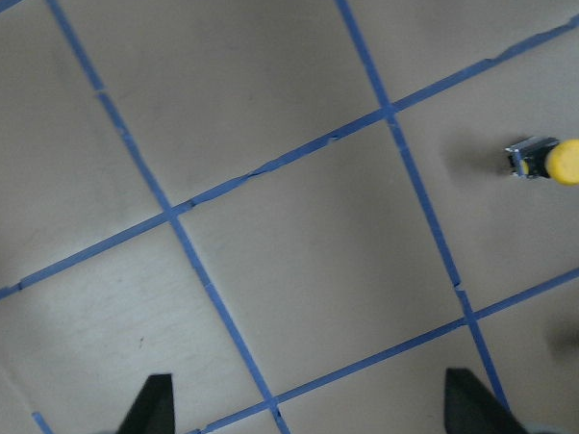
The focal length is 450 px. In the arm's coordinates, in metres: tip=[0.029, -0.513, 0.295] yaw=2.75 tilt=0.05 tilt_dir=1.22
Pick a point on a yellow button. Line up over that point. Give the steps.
Yellow button: pixel (563, 158)
Going straight down, the gripper lands at: (284, 228)
Error right in the picture ≈ 0.233 m
Error up in the picture ≈ 0.068 m
Picture right, in the arm's axes = (cos(yaw), sin(yaw)) = (cos(2.75), sin(2.75)) = (-0.924, 0.382)
Picture up, in the arm's axes = (-sin(yaw), cos(yaw)) = (-0.382, -0.924)
Move = error right × picture right + error up × picture up = 0.233 × (-0.924, 0.382) + 0.068 × (-0.382, -0.924) = (-0.241, 0.026) m
Goal = tip + move = (0.029, -0.513) + (-0.241, 0.026) = (-0.212, -0.487) m
Distance to move = √((-0.241)² + 0.026²) = 0.242 m
Lined up before moving (within 0.02 m)? 0.242 ≥ 0.02, so no
